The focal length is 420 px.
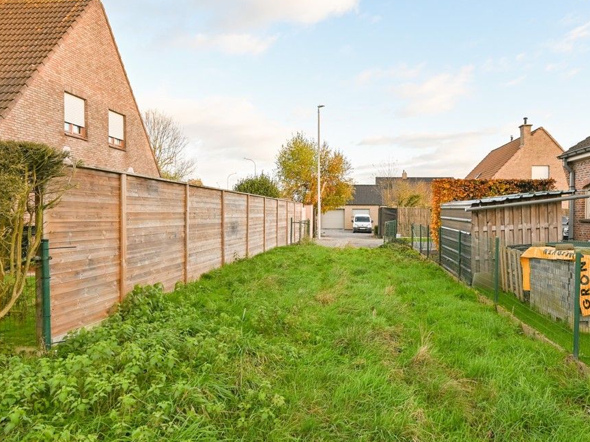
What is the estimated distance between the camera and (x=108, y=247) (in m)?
5.77

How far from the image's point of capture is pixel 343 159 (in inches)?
1331

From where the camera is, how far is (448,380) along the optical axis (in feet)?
12.7

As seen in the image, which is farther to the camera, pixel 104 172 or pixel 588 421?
pixel 104 172

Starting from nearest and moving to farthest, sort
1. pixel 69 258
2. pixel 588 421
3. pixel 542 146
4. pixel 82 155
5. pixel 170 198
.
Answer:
pixel 588 421 → pixel 69 258 → pixel 170 198 → pixel 82 155 → pixel 542 146

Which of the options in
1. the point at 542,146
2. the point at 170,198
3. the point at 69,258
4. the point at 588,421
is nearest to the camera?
the point at 588,421

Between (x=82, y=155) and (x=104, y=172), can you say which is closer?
(x=104, y=172)

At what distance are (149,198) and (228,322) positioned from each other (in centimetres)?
267

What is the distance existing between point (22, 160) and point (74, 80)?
11.3m

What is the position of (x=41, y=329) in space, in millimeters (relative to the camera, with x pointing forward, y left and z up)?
(4611, 2569, -1119)

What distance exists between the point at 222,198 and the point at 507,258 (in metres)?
6.83

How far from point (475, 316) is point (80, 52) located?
1411 centimetres

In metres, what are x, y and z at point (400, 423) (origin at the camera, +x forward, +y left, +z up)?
(3.05, -0.81, -1.52)

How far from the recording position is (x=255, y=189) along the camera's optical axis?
81.3 ft

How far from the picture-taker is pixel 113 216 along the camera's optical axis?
233 inches

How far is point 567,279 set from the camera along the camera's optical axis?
5.93 metres

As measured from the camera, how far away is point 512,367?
13.7 ft

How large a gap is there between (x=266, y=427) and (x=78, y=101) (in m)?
13.9

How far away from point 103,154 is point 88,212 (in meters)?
10.9

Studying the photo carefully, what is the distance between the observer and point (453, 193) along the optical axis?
47.6 ft

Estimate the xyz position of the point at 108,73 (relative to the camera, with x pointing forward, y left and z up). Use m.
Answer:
(15.60, 6.50, 5.26)

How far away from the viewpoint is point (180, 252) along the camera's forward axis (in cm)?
822

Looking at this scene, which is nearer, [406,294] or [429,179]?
[406,294]
